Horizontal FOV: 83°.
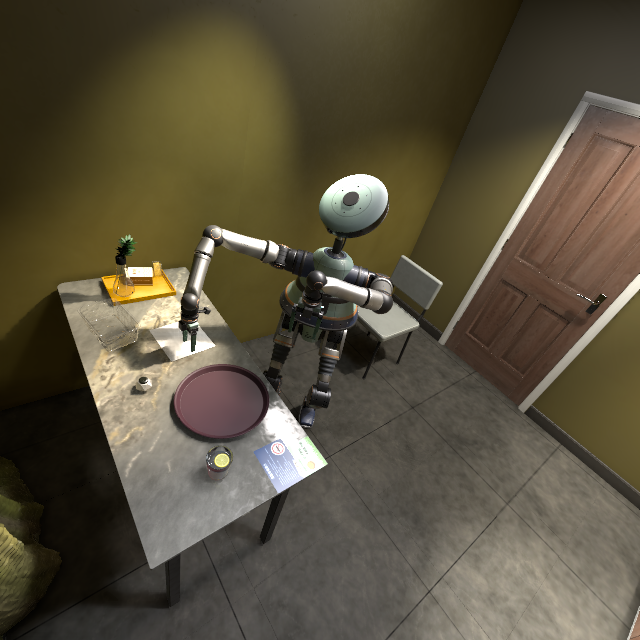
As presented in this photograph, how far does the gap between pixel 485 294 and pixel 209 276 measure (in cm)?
215.4

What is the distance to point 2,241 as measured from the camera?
1.45 meters

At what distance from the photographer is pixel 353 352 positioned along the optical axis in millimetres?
2949

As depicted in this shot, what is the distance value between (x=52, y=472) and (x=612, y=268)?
334.3cm

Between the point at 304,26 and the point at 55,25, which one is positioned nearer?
the point at 55,25

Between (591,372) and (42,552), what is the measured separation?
316.0cm

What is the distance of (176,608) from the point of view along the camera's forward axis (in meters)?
1.45

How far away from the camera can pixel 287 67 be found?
168.8cm

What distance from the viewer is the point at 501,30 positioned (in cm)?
234.3

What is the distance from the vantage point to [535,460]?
2.52 meters

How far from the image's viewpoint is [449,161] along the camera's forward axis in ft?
9.43

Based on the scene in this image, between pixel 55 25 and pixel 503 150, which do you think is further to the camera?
pixel 503 150

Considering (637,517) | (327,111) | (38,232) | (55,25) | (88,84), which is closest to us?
(55,25)

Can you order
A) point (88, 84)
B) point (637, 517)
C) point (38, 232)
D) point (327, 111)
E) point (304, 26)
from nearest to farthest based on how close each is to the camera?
1. point (88, 84)
2. point (38, 232)
3. point (304, 26)
4. point (327, 111)
5. point (637, 517)

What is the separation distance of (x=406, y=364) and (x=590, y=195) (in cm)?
168.4

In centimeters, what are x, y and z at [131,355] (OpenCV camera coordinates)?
(-75.7, 14.3, 143.9)

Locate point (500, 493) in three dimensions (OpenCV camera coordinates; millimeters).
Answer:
(1127, 1083, 2236)

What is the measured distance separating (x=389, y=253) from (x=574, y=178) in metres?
1.38

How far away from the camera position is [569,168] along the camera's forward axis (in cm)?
230.1

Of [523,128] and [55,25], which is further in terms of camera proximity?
[523,128]

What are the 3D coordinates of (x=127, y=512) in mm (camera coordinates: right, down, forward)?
(-898, 898, 1670)

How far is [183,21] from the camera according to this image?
4.463 feet

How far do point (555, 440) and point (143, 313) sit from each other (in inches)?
116.65
